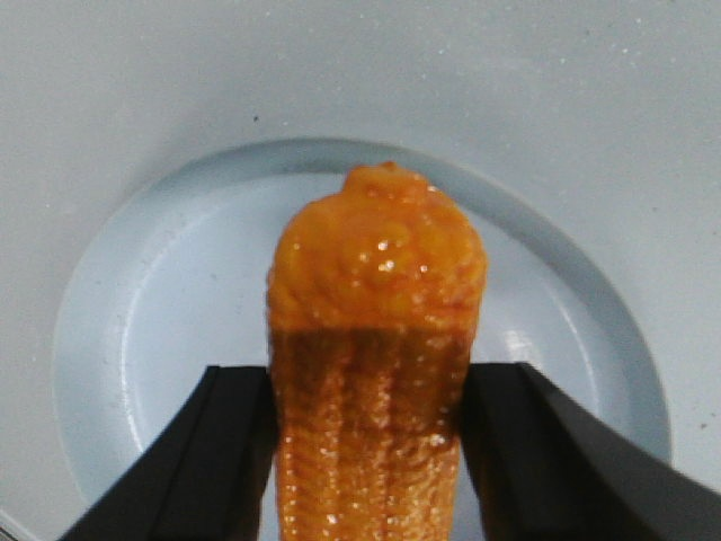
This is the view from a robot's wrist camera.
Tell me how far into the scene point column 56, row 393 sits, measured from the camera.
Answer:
Roughly 183 mm.
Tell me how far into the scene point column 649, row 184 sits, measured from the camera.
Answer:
Roughly 141 mm.
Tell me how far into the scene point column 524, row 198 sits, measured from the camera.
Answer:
Roughly 147 mm.
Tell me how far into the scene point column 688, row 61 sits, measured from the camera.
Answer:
Roughly 132 mm.
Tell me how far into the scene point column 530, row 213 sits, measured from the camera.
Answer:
Roughly 148 mm.
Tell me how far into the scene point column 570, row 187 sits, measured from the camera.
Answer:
Roughly 144 mm.
